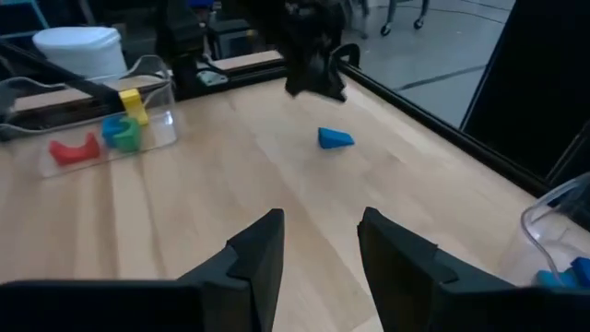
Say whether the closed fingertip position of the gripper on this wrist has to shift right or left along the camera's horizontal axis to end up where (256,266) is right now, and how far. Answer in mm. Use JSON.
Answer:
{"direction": "left", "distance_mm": 19}

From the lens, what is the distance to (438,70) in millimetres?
2726

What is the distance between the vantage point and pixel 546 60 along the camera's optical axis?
119.5 cm

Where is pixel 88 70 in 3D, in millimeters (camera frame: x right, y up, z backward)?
(-1266, 584, -1801)

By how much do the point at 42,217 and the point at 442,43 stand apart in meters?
3.73

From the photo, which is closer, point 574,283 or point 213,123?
point 574,283

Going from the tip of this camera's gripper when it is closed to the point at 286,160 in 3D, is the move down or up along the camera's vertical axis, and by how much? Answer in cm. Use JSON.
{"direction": "up", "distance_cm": 2.8}

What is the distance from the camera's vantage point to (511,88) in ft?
4.45

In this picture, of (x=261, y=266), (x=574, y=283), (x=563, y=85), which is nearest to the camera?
(x=261, y=266)

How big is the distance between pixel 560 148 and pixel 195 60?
56.28 inches

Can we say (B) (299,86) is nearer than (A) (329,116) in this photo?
Yes

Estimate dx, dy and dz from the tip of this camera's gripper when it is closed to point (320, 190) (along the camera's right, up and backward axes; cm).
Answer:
(2.2, -1.6, -33.1)

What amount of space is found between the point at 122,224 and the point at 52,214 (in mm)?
109

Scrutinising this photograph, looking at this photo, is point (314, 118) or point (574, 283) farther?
point (314, 118)

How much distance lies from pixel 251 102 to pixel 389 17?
348.0cm

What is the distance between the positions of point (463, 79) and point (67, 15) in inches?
120.89

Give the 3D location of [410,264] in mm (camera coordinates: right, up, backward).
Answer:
(26, -22, -68)

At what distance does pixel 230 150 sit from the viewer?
517mm

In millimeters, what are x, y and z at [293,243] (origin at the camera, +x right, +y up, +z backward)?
(-5, -95, -369)

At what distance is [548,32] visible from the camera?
1160 mm

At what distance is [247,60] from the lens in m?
0.81

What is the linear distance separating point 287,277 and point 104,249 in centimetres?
22.9

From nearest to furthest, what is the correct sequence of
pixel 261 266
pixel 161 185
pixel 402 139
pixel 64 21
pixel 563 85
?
1. pixel 261 266
2. pixel 161 185
3. pixel 402 139
4. pixel 563 85
5. pixel 64 21

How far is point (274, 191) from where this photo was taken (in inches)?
17.31

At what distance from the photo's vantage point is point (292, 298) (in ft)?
1.04

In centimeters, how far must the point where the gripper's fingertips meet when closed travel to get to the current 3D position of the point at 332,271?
25.2

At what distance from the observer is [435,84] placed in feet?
8.26
